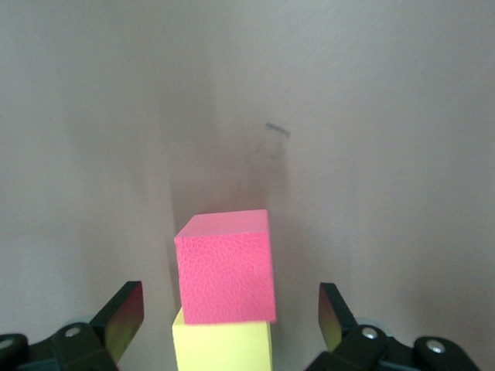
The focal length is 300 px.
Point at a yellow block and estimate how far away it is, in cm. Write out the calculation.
Location: (223, 348)
Endpoints: (173, 340), (270, 340)
Size in pixels = 270 - 173 = 97 px
Physical size ~ 6.2 cm
Depth = focal length * physical size / size in pixels = 300 * 6.2 / 97 = 19.2 cm
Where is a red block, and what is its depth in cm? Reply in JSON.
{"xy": [226, 265], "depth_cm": 18.0}
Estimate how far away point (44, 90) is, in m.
0.23
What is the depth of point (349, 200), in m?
0.23
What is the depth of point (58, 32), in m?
0.22
